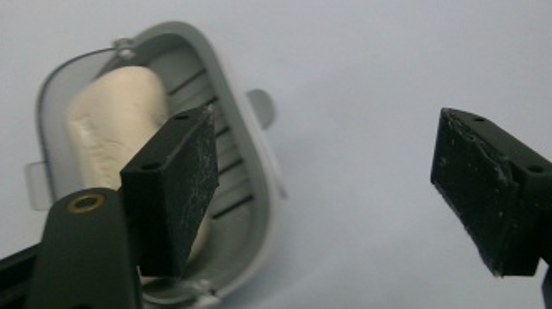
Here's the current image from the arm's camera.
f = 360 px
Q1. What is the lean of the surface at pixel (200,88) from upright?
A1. approximately 69°

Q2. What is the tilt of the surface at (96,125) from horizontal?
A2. approximately 15°

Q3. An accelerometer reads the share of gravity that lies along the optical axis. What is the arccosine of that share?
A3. approximately 21°

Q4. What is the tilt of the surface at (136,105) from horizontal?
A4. approximately 30°

